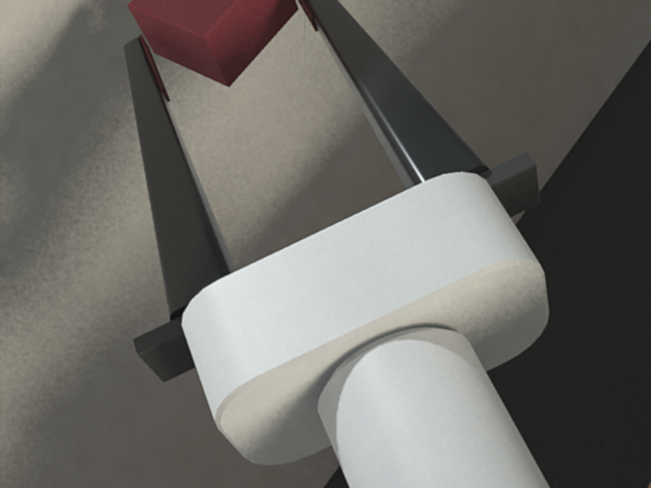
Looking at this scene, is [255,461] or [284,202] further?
[284,202]

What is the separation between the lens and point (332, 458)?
122.9 centimetres

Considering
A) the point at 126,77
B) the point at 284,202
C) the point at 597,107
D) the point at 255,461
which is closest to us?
the point at 255,461

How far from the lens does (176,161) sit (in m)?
0.301

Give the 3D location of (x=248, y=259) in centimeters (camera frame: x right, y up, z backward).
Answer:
(-5.2, -1.1, -65.6)

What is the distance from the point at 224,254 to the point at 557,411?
112.8 centimetres

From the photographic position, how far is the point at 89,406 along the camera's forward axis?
0.566 metres

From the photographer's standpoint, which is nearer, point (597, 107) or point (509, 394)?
point (509, 394)

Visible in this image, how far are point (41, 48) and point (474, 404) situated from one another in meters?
0.232

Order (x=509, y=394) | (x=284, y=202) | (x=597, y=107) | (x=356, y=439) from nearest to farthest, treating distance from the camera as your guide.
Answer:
(x=356, y=439)
(x=284, y=202)
(x=509, y=394)
(x=597, y=107)

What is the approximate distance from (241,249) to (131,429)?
13.8 centimetres

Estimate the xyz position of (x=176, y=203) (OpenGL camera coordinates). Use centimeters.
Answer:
(-4.4, 1.2, -29.0)

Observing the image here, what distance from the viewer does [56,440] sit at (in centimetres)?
55.3

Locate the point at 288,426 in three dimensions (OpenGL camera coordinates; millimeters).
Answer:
(-10, -48, -257)

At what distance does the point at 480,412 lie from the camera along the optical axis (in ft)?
0.740

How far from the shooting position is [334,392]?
0.238 m

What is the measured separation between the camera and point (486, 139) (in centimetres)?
104.7

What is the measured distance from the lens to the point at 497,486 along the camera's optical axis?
212 mm

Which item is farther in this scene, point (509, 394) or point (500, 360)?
point (509, 394)

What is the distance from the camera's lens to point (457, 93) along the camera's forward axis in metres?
0.868

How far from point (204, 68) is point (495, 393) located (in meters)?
0.166

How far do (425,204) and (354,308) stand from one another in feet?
0.110

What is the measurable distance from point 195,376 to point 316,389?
1.475 ft
